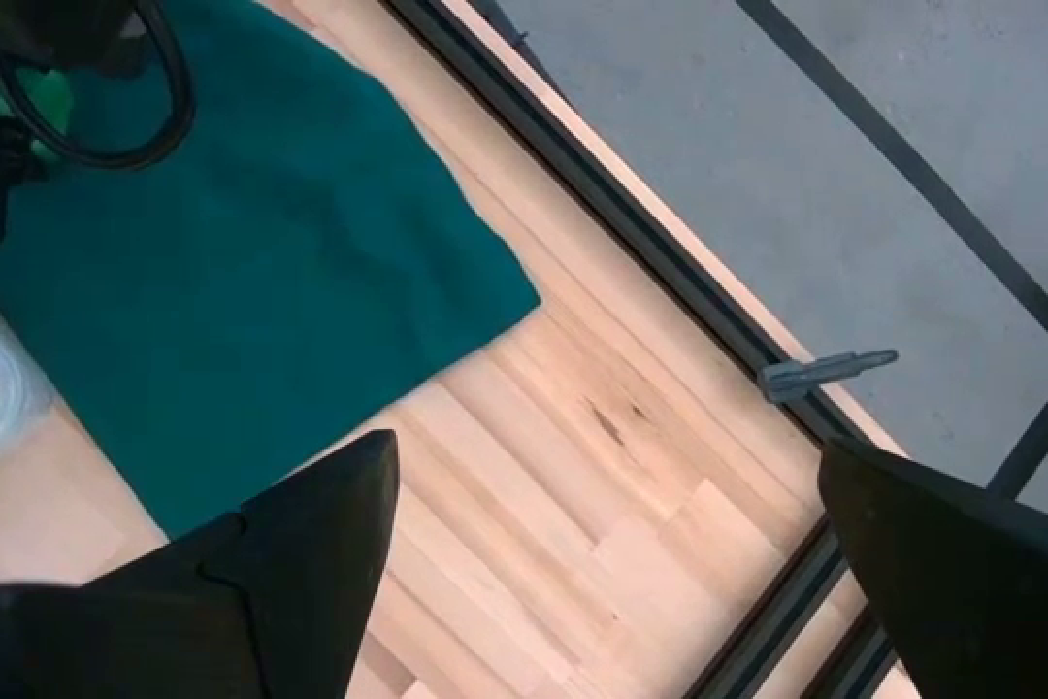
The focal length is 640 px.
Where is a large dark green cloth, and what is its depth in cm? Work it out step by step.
Position in the image: (237, 290)
Edges: (53, 380), (402, 115)
Span in pixels = sqrt((402 - 53)**2 + (380 - 115)**2) = 438 px
True span ~ 22.5 cm
Depth = focal length * true span / span in pixels = 640 * 22.5 / 438 = 32.9 cm
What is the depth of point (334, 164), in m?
0.347
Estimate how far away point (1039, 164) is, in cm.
154.9
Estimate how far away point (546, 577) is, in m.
0.345
